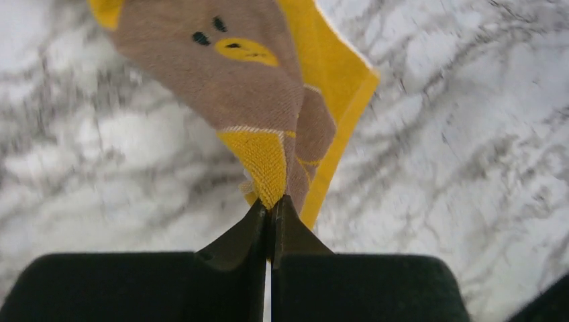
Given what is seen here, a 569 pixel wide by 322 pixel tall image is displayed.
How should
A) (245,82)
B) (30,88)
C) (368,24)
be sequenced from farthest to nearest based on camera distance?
(368,24) > (30,88) > (245,82)

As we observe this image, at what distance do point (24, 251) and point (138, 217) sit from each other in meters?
0.072

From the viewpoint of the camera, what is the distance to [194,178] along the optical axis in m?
0.223

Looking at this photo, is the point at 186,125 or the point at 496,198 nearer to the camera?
the point at 186,125

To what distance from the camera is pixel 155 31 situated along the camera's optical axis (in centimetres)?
18.0

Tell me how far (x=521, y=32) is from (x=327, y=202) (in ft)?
0.962

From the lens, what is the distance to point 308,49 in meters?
0.220

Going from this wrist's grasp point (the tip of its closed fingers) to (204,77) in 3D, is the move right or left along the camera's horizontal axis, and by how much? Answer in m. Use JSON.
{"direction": "left", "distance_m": 0.038}

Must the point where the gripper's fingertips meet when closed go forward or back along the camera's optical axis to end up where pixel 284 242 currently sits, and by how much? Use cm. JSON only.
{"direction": "back", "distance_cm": 6.5}

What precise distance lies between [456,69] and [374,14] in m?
0.108

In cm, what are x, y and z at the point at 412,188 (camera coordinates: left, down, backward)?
(-12.6, 2.3, -28.9)

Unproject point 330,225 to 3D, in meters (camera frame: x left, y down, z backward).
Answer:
(-0.039, 0.055, -0.264)

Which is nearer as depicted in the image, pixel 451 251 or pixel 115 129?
pixel 115 129

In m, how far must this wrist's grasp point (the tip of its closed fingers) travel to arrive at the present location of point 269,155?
0.027

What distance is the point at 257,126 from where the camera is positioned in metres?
0.139

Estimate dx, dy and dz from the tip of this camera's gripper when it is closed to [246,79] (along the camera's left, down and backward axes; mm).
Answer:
(15, -65, -10)

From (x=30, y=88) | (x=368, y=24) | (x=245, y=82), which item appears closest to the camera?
(x=245, y=82)

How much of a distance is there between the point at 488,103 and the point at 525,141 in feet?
0.249

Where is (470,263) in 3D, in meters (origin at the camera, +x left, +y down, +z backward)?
(-0.207, 0.111, -0.324)

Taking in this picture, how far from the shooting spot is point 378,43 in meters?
0.263

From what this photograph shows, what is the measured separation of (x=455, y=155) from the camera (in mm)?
303

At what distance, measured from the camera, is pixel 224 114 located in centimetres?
14.4

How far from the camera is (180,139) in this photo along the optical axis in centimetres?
21.7

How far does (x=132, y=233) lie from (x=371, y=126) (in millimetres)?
217

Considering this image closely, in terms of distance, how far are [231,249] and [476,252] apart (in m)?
0.346

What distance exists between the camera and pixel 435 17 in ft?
0.920

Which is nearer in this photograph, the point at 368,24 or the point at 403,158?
the point at 368,24
